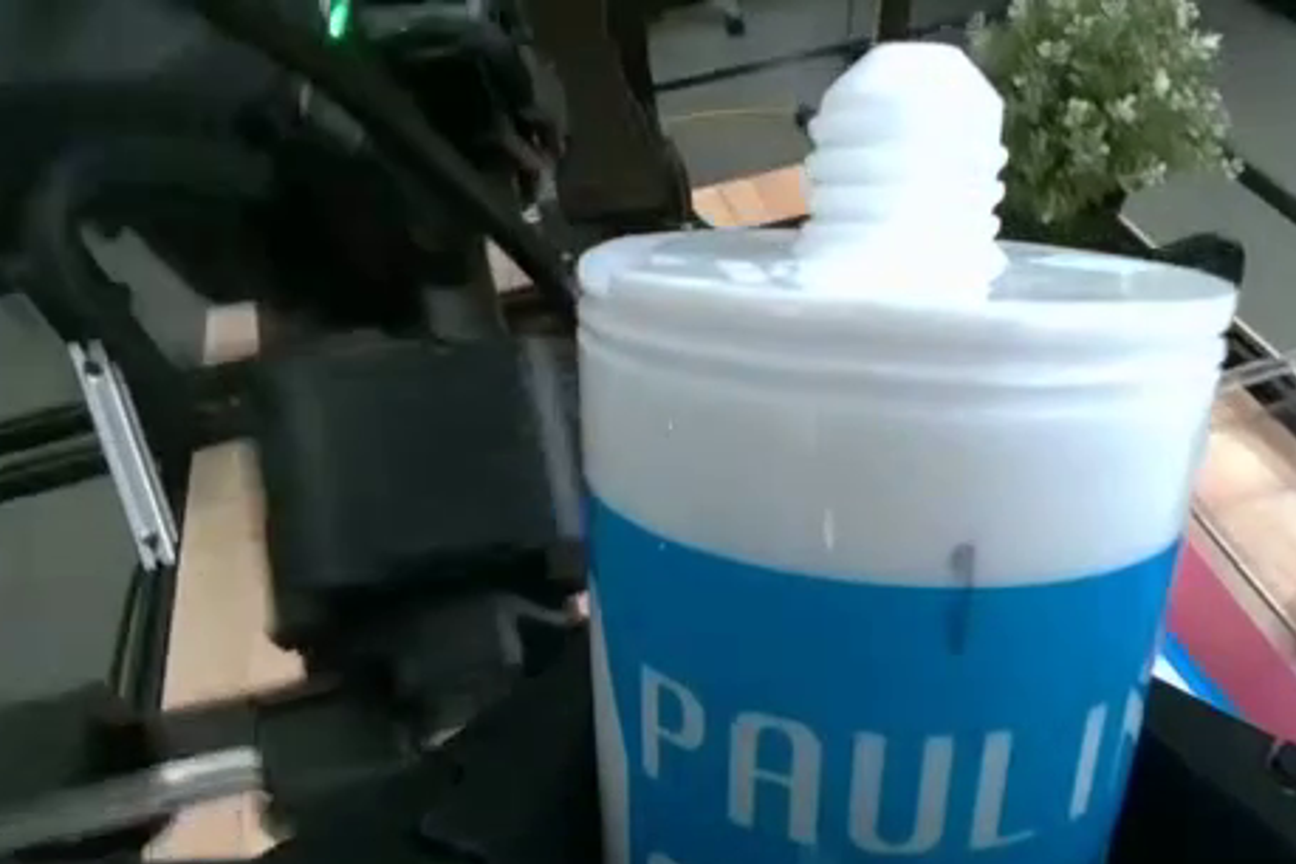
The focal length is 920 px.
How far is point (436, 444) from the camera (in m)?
0.14
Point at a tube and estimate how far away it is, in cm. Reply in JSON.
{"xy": [893, 650], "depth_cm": 6.0}
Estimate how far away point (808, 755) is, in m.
0.06
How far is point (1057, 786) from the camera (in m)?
0.07
